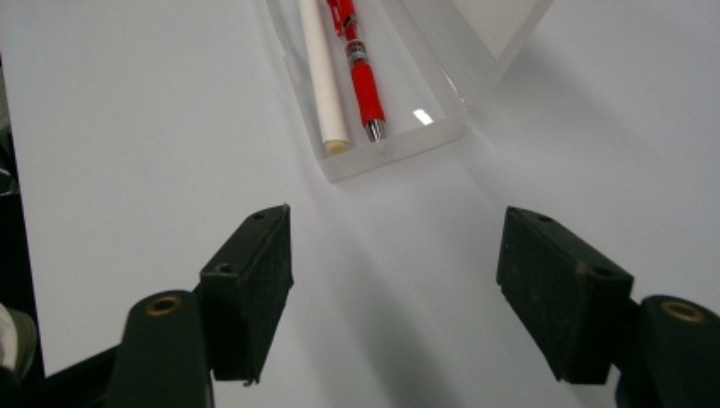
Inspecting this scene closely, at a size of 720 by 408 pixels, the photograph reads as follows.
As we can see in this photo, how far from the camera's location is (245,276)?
0.068 m

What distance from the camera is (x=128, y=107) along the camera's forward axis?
0.726ft

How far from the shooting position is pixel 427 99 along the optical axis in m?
0.193

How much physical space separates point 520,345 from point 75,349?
18.2 cm

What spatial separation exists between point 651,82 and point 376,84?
0.136 metres

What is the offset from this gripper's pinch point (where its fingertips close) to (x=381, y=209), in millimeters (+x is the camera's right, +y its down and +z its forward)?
(1, -4, 55)

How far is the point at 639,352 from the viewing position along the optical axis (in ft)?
0.204

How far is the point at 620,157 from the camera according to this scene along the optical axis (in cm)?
16.4

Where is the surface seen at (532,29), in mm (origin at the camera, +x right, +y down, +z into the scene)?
(64, -65, 136)

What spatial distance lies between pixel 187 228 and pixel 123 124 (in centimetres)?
9.0

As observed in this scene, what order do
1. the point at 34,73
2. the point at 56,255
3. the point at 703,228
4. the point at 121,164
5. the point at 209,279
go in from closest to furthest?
1. the point at 209,279
2. the point at 703,228
3. the point at 56,255
4. the point at 121,164
5. the point at 34,73

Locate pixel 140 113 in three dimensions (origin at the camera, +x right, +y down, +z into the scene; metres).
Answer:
(-0.130, -0.054, 0.218)

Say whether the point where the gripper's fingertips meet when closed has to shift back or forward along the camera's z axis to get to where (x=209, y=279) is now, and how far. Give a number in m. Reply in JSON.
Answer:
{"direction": "back", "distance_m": 0.046}

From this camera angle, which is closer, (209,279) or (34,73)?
(209,279)

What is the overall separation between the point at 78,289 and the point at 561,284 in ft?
0.646

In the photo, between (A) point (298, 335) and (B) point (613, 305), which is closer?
(B) point (613, 305)

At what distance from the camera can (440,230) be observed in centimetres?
16.0

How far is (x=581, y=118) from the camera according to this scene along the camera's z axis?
0.577ft

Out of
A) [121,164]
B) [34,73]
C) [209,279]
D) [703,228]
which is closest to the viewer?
[209,279]

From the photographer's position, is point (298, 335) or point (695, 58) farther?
point (695, 58)

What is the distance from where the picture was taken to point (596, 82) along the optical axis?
18.4 centimetres

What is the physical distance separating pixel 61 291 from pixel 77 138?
0.095 m

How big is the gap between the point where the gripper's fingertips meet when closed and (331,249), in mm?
56

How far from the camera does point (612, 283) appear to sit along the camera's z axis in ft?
0.215

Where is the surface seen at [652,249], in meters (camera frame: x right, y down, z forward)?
(0.116, 0.018, 0.144)

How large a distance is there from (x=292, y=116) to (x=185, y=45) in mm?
105

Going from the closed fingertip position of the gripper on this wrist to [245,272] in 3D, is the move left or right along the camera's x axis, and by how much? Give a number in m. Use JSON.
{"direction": "left", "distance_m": 0.030}
